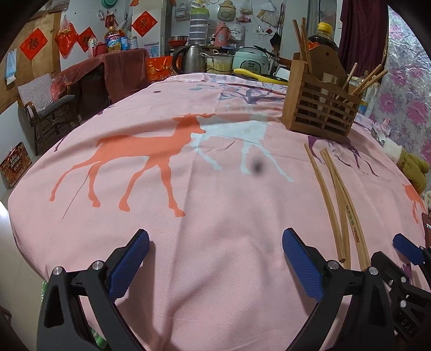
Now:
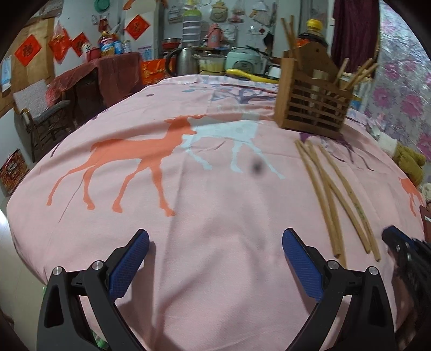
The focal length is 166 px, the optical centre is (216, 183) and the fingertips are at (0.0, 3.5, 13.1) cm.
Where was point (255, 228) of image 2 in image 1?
[265, 231]
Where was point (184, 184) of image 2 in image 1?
[193, 184]
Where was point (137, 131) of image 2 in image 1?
[144, 128]
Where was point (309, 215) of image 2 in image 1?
[316, 219]
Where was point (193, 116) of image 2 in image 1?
[201, 115]
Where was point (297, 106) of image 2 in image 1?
[306, 109]
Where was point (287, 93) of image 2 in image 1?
[296, 96]
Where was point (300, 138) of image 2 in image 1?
[308, 141]
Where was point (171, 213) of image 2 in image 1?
[180, 213]
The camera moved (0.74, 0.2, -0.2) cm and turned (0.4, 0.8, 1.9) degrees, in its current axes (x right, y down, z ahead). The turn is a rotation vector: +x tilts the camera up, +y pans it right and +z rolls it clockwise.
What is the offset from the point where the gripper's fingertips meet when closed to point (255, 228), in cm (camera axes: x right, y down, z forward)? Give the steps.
Match in image 1: (265, 231)
Lens distortion: small
Without the rotation = (265, 231) rotated by (-0.4, -0.8, -1.9) degrees = (264, 230)
Shift in x = 264 - 255 = 9 px, too small to triangulate
Depth: about 13.2 cm
Right of the camera: about 3.3 cm
Down from the camera: about 3.7 cm
Offset = (right, down, depth) - fingertips = (3.3, 3.7, 13.2) - (0.0, 3.5, 13.1) = (3.3, 0.2, 0.1) cm
Is that point where the fingertips would close? maybe
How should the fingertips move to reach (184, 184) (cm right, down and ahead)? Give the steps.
Match in image 1: (193, 184)
Lens distortion: small
Without the rotation = (193, 184) rotated by (-0.4, -0.8, -1.9) degrees = (191, 186)
Shift in x = 191 - 184 = 7 px, too small to triangulate
Depth: about 16.3 cm
Right of the camera = (x - centre x) * depth / focal length = (184 - 216) * 16.3 / 166 = -3.1 cm
Down from the camera = (y - centre y) * depth / focal length = (184 - 183) * 16.3 / 166 = 0.1 cm
Offset = (right, down, depth) - fingertips = (-3.1, 0.1, 16.3) - (0.0, 3.5, 13.1) = (-3.1, -3.4, 3.2) cm
Is that point where the fingertips would close? no
